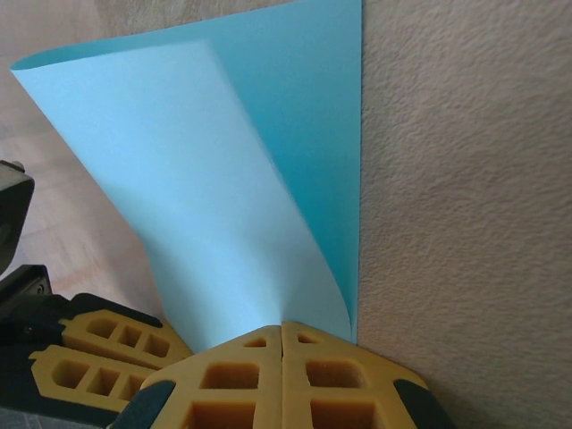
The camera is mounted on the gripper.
Q1. What left-right shift would put the TCP in line with the paper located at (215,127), in cm?
A1. left: 1.6 cm

Q2. How far does the TCP still need to travel forward to reach the level of the paper, in cm?
A2. roughly 1.0 cm

